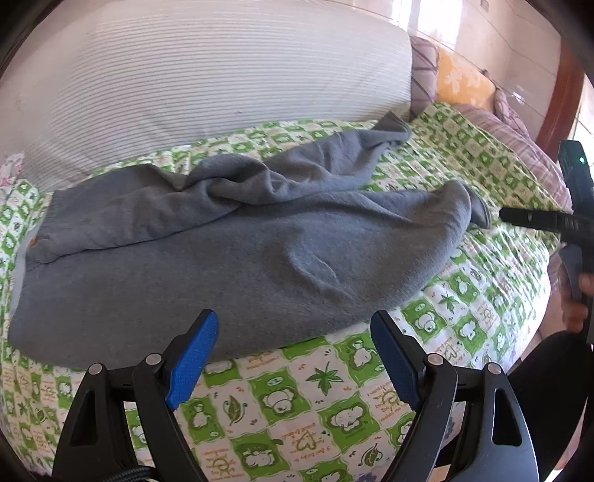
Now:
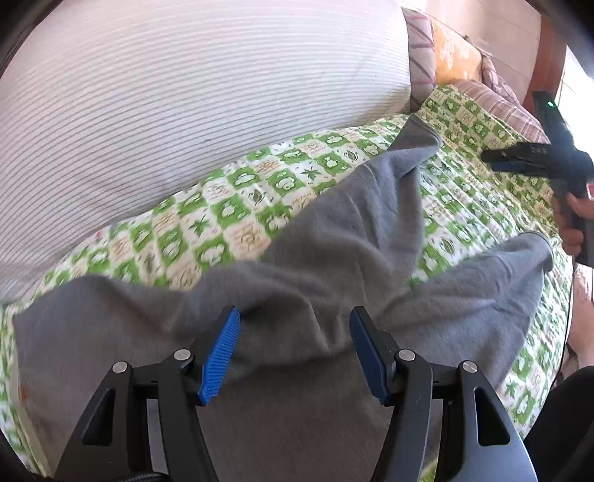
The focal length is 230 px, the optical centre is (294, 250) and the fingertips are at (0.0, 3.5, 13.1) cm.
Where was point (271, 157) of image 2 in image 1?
[279, 127]
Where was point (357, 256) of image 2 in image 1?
[312, 170]
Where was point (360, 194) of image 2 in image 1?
[326, 145]
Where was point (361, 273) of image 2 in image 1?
[310, 176]
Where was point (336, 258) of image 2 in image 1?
[297, 170]
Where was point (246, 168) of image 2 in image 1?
[260, 131]
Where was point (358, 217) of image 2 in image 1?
[321, 156]
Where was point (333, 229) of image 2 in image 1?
[302, 158]
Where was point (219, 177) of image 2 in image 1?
[241, 133]
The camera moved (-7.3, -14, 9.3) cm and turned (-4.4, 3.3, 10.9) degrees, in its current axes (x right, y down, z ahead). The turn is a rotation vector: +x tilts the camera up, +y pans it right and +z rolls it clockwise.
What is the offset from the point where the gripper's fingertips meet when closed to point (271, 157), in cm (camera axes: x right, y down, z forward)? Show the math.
Same point in image 1: (279, 127)
Lens distortion: too large to triangulate
Estimated depth ≈ 30.9 cm
Right of the camera ≈ -3.2 cm
Down from the camera ≈ -13.4 cm
From the fingertips = (right, down, depth) − fingertips = (-3.2, -13.4, 30.9) − (0.0, 3.5, 13.1) = (-3.2, -16.9, 17.8) cm
If I closed now, would that point be between the fingertips? no
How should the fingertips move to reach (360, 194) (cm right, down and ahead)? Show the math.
Same point in image 1: (326, 145)
Lens distortion: too large to triangulate
Estimated depth ≈ 23.2 cm
Right of the camera ≈ 7.1 cm
Down from the camera ≈ -5.9 cm
From the fingertips = (right, down, depth) − fingertips = (7.1, -5.9, 23.2) − (0.0, 3.5, 13.1) = (7.1, -9.4, 10.1) cm
If I closed now, would that point be between the fingertips? no
